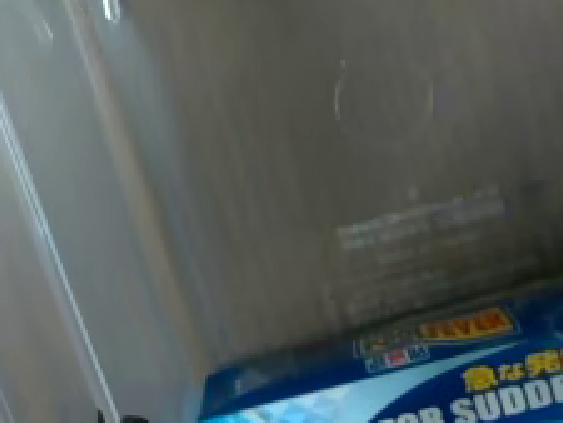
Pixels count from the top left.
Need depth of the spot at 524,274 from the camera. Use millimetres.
188 millimetres
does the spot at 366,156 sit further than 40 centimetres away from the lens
no
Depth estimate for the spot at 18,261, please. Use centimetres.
18.5 centimetres
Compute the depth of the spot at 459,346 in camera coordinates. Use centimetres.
16.5 centimetres
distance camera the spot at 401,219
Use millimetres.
186 millimetres
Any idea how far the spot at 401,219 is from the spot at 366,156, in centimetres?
1.6 centimetres
